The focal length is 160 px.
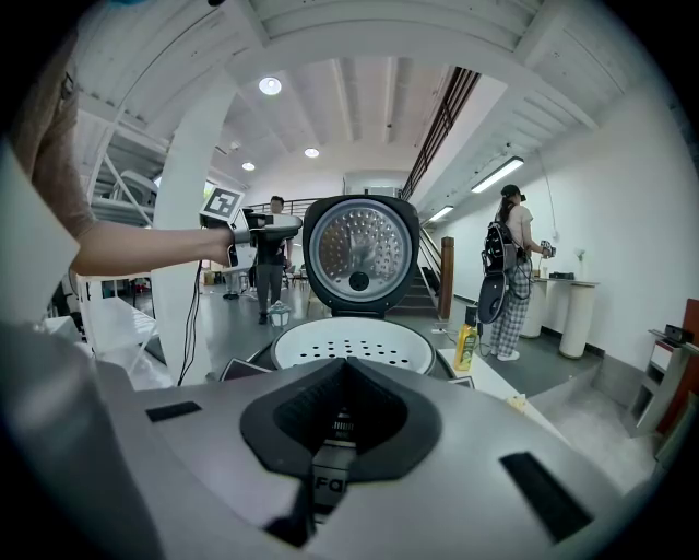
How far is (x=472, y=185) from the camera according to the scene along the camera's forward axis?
2682 millimetres

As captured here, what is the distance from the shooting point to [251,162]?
647.3cm

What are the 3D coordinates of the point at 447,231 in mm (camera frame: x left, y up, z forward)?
(-3035, 1419, 4595)

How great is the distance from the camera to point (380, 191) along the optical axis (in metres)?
7.320

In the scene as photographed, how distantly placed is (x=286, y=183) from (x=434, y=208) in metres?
6.425

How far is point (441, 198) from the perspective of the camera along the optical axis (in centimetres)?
355.0

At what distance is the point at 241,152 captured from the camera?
219.33 inches

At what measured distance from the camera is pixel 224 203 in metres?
0.233

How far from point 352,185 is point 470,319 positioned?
27.099 feet

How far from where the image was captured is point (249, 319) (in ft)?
7.377

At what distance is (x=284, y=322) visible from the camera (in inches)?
20.77

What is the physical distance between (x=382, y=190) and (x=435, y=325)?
279.11 inches

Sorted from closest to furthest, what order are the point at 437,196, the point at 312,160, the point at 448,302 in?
the point at 448,302
the point at 437,196
the point at 312,160

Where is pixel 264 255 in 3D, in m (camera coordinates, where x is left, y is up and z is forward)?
(0.183, 0.047, 0.333)

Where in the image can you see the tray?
(352, 346)

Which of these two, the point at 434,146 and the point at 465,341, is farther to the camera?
the point at 434,146

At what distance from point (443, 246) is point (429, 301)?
38.96 inches

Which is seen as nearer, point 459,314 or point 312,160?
point 459,314
